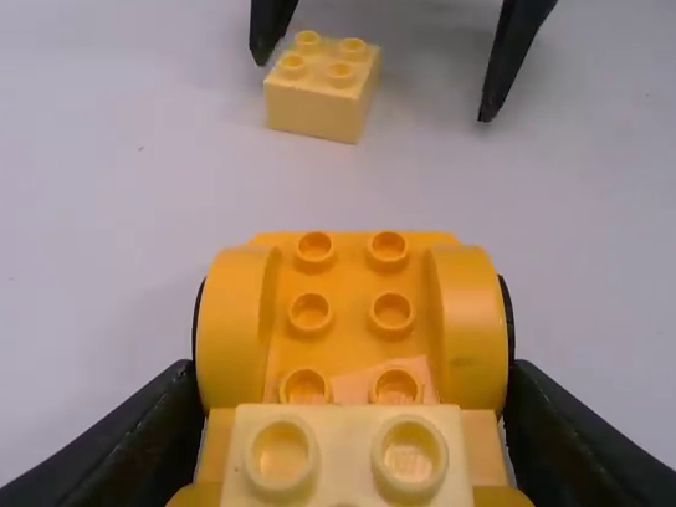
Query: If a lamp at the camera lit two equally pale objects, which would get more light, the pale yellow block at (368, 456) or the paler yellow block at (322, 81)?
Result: the pale yellow block
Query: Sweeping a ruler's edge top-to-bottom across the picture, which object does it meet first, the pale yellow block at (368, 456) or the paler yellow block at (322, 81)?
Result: the paler yellow block
